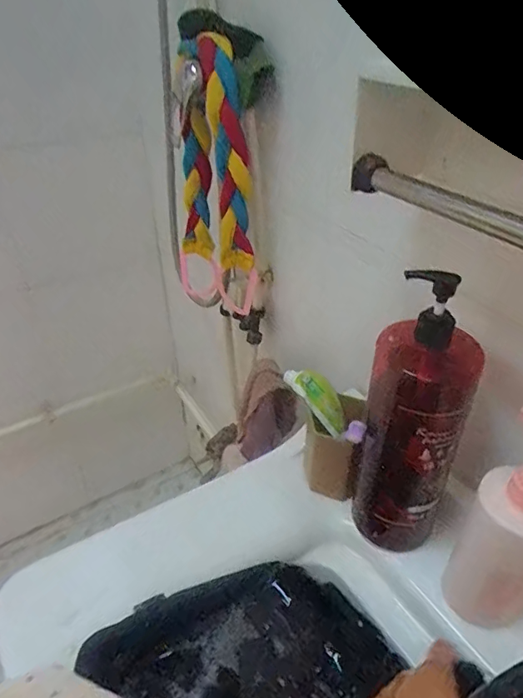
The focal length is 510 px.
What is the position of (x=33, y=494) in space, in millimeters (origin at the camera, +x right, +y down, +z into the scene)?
(-629, 401, 1398)

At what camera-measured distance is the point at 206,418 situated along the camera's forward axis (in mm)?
1603

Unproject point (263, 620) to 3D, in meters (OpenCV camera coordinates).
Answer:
(0.002, 0.260, 0.485)

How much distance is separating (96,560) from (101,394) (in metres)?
0.855

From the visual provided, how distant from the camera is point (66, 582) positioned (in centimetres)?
53.2

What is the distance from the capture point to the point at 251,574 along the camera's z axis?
1.691 feet

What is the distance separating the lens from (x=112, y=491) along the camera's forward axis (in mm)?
1567

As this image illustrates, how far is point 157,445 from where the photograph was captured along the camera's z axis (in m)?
1.560

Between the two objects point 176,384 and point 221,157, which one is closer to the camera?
point 221,157

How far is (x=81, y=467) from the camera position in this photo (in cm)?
143.6

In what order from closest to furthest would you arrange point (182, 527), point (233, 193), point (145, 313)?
point (182, 527)
point (233, 193)
point (145, 313)

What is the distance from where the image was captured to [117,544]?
570mm

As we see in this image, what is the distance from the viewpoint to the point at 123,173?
103.2 cm

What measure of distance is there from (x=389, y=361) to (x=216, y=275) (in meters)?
0.465

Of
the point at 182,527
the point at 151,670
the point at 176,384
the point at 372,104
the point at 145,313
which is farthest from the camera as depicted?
the point at 176,384

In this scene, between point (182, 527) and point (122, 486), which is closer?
point (182, 527)

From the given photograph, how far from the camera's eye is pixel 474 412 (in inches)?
20.72

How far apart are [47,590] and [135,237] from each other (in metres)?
0.824

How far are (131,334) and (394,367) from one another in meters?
1.009

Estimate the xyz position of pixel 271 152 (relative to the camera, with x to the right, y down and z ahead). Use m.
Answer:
(0.014, -0.263, 0.676)

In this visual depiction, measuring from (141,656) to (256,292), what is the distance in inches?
19.71

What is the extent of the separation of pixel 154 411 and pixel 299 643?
1.073 metres

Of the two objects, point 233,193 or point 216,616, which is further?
point 233,193
